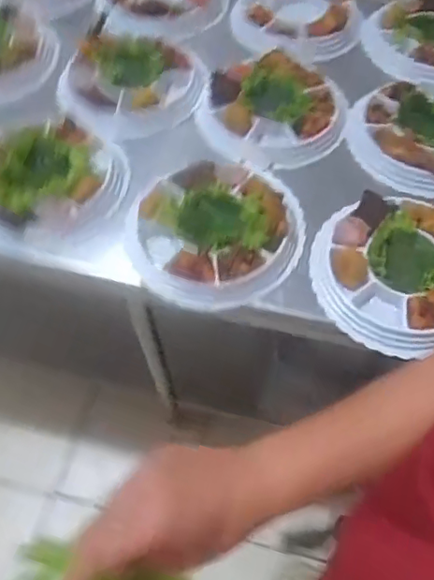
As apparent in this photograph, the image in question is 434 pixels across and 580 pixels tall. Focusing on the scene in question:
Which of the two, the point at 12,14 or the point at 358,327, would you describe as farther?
the point at 12,14

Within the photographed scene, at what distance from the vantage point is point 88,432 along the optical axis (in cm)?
142.7

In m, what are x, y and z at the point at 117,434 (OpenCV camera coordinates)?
(-0.240, 0.350, 1.427)

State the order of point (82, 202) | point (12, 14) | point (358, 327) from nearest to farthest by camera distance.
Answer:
point (358, 327) → point (82, 202) → point (12, 14)

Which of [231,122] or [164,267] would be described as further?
[231,122]

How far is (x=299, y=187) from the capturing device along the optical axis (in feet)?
2.694

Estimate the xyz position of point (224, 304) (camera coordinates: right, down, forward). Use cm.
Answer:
(1.1, 1.8, 70.7)

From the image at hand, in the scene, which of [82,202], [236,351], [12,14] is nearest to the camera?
[82,202]

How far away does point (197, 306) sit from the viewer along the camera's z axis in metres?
0.712

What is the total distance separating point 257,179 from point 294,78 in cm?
21.8

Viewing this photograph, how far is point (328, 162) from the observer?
813 millimetres

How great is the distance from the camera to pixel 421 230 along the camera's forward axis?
0.708m

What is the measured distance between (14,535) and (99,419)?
30.6 cm

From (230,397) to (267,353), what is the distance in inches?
5.86

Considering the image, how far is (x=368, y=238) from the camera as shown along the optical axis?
709 millimetres

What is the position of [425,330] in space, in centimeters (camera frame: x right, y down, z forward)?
(24.4, 4.7, 64.5)

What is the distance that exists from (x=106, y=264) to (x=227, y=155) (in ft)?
0.814

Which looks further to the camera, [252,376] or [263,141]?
[252,376]

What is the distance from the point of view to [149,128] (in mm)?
849

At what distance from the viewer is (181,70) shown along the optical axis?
0.883 metres

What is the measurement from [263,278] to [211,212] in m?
0.108

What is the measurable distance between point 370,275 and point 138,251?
298mm

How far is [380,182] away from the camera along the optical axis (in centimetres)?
80.0
